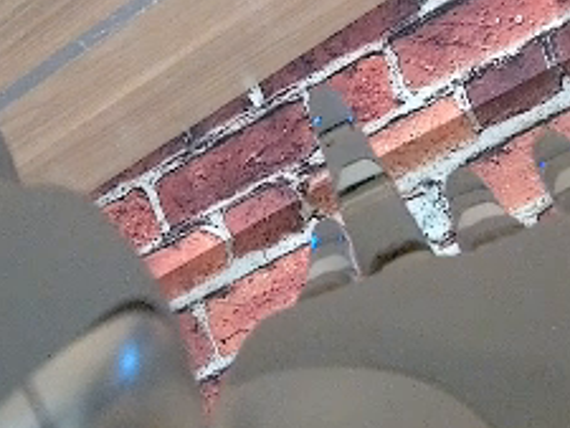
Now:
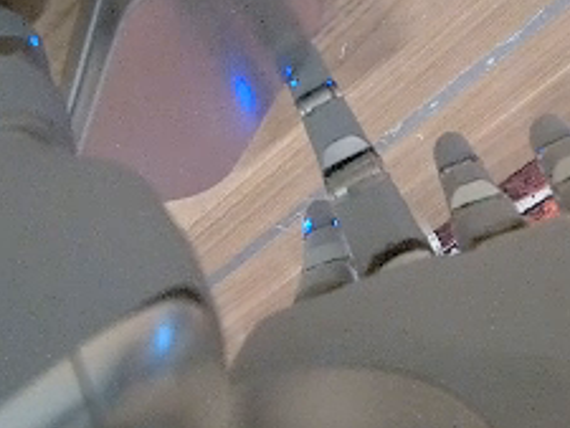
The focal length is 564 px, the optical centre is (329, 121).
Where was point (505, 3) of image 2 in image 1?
out of view
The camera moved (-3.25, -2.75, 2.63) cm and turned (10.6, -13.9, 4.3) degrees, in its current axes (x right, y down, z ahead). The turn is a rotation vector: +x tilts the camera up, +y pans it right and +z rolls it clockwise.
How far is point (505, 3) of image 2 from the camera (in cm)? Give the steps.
Match in image 1: out of view, so can't triangulate
Estimated depth ≈ 25.7 cm
